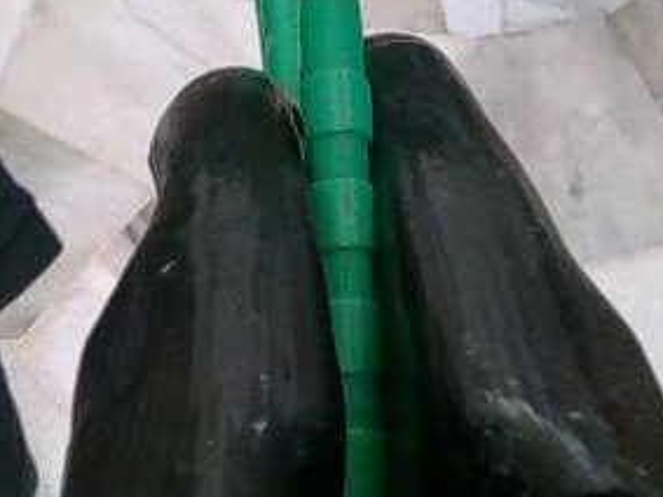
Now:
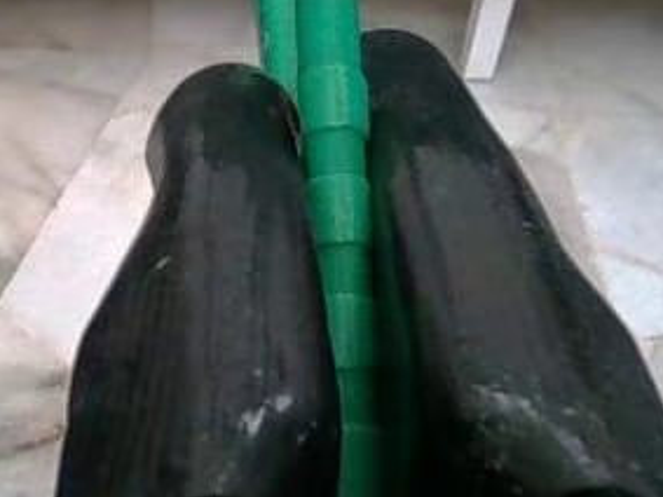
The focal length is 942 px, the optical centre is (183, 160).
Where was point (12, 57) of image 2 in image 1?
out of view
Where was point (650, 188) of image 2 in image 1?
out of view
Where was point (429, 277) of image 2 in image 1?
on the gripper
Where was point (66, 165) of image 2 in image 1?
out of view
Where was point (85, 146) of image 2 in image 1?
out of view
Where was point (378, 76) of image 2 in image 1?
on the gripper
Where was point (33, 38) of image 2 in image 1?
out of view
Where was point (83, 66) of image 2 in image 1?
out of view
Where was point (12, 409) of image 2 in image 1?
out of view
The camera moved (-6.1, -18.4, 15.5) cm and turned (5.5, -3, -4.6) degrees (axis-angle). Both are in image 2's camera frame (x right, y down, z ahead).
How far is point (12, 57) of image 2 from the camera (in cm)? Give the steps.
Same point in image 1: out of view, so can't triangulate
Estimated depth ≈ 124.5 cm
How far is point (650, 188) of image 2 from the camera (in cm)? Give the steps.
Same point in image 1: out of view, so can't triangulate
Estimated depth ≈ 107.4 cm
